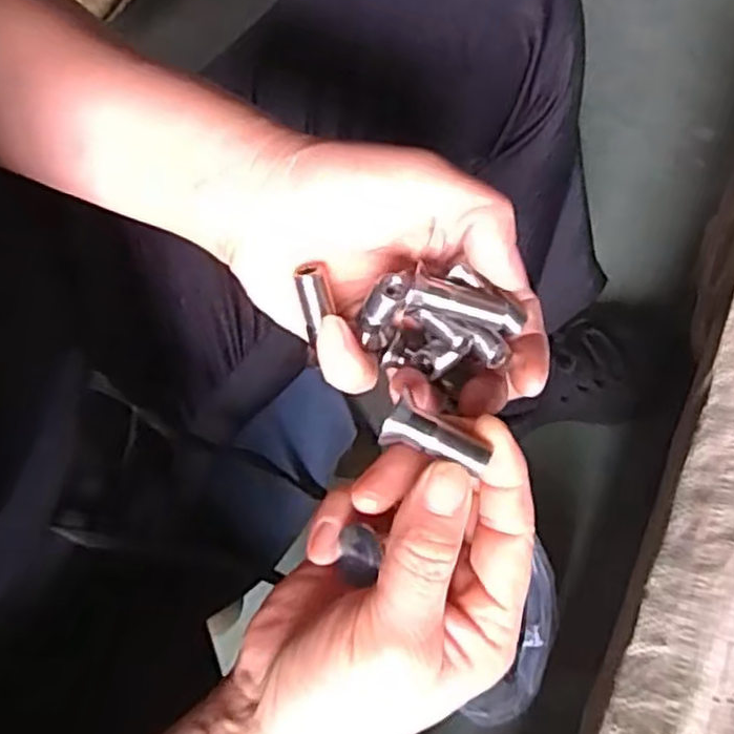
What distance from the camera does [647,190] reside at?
73.5 cm

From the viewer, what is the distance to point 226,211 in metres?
0.27

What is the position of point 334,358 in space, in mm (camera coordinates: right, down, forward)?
(-9, -4, 265)

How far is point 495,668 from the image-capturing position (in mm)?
243

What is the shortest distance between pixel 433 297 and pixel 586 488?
0.49 m

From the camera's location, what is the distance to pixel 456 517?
231 mm

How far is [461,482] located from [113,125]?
176 millimetres

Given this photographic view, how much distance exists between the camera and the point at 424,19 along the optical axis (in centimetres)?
35.9

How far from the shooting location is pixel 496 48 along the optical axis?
359 mm

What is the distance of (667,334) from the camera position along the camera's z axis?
25.05 inches

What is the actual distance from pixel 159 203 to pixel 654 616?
292 mm

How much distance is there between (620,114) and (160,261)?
56.1cm

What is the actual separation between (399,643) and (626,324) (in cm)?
51.5

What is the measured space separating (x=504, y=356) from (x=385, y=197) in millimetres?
70

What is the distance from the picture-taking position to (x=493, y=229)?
0.784 feet

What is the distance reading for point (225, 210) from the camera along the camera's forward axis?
0.872 feet

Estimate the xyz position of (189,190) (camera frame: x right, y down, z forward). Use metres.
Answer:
(-0.059, -0.062, 0.267)

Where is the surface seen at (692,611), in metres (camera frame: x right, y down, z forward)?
(0.155, 0.114, 0.347)
